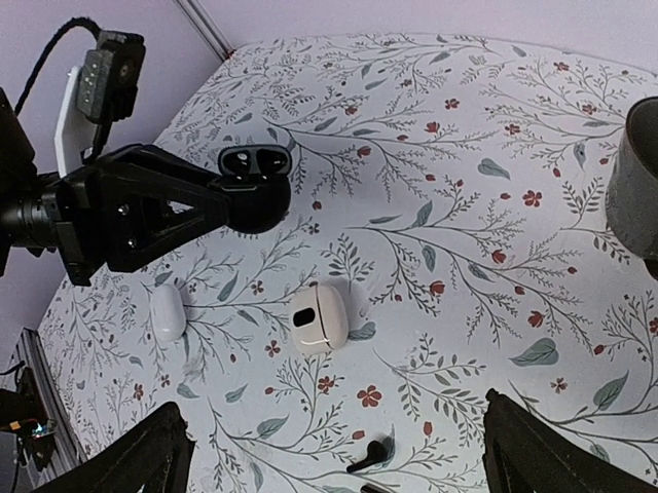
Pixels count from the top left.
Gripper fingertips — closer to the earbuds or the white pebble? The earbuds.
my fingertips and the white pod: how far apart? 6.3 inches.
